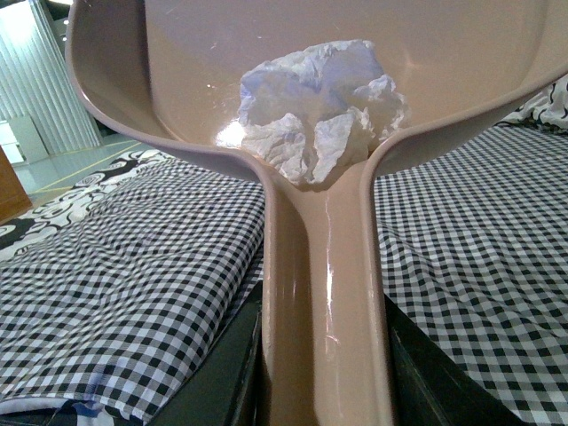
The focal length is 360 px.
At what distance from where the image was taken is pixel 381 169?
0.325ft

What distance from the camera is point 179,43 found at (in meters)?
0.201

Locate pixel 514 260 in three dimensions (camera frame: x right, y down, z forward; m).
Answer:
(0.346, 0.064, 0.527)

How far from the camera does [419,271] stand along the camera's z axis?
0.529 m

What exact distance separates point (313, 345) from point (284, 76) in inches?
3.69

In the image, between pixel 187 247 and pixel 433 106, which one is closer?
pixel 433 106

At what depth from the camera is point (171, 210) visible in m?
0.757

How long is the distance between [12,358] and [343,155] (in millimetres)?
524

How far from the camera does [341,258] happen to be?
0.095 metres

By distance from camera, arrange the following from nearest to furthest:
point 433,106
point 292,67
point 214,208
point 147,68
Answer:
point 292,67, point 433,106, point 147,68, point 214,208

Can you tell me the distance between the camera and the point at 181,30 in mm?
202

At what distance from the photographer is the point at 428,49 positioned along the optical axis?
17.2cm

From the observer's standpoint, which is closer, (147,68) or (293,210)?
(293,210)

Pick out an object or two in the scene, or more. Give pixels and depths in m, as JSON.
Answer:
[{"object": "beige-pink dustpan", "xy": [177, 80], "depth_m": 0.195}, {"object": "trash", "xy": [315, 102], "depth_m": 0.124}]

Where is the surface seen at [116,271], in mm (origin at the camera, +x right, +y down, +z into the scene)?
(-273, 87, 576)

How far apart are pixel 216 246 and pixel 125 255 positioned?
170mm

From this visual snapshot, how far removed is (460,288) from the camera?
0.490 m

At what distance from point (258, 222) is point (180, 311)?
294 mm
